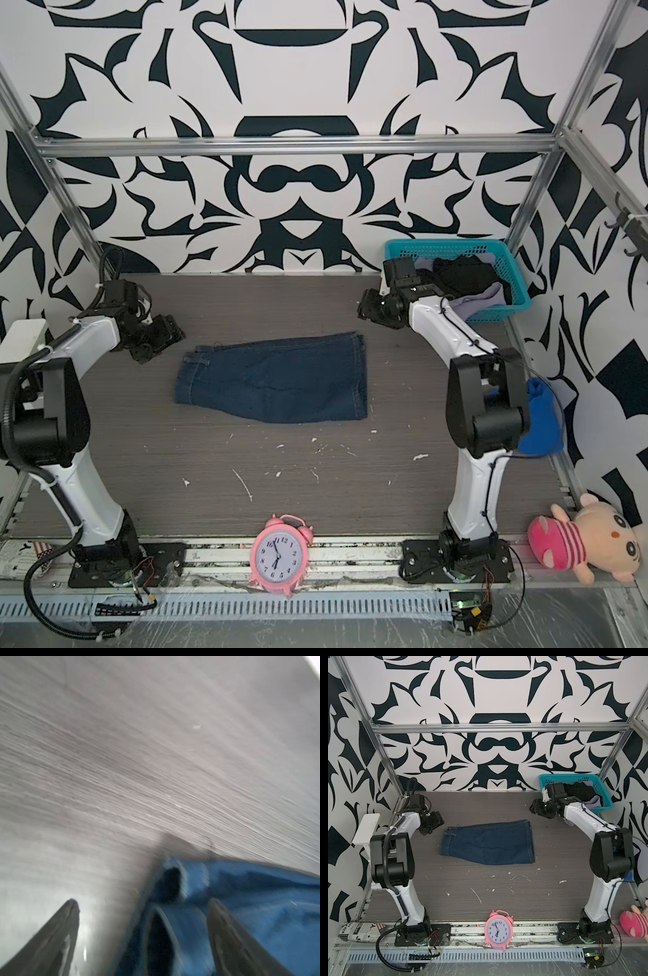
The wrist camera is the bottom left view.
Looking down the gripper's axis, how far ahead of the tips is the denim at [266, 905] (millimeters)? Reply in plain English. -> Along the gripper's pointing direction, the denim at [266, 905] lies ahead of the fingertips by 76 mm.
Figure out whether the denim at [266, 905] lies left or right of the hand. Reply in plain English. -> With respect to the fingers, the denim at [266, 905] is located on the right.
